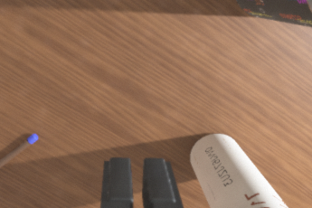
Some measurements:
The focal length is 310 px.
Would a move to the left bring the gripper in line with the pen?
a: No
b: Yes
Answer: b
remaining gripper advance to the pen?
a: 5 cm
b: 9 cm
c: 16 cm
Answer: c
